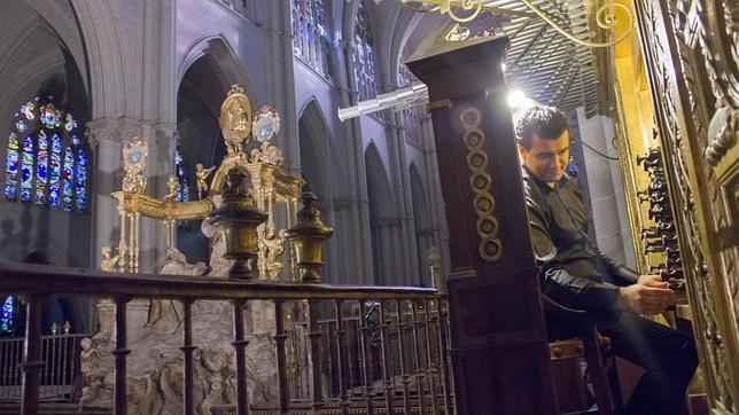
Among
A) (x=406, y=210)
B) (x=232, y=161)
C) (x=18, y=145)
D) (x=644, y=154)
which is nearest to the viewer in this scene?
(x=644, y=154)

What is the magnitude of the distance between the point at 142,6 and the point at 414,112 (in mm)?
17985

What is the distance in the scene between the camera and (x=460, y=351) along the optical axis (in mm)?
2912

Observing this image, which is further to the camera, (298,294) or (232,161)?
(232,161)

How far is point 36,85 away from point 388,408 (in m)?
19.7

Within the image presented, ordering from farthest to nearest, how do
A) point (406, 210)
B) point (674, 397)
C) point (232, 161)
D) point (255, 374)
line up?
point (406, 210) > point (232, 161) > point (255, 374) > point (674, 397)

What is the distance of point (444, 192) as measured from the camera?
310 centimetres

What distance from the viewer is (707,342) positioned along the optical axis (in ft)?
5.47

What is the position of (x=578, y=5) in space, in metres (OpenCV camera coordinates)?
(1.94, -1.87, 5.45)

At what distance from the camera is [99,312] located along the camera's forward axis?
10.2 metres

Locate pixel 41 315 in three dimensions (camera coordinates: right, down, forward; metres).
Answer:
(-0.73, 0.24, 1.31)

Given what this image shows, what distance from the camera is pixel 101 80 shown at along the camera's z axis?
12.8 metres

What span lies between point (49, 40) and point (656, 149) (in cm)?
1913

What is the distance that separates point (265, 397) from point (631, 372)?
21.2 ft

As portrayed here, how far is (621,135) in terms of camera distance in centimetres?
641

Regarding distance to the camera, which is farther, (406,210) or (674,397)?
(406,210)

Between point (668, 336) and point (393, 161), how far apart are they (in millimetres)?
22865

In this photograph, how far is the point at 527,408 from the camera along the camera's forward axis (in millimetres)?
2766

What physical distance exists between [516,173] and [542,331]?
0.79 meters

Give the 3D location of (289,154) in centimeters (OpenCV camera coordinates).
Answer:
(-227, -152, 1680)

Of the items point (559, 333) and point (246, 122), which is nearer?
point (559, 333)

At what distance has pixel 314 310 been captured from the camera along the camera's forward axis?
2270mm

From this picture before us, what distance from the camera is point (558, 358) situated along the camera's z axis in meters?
2.80
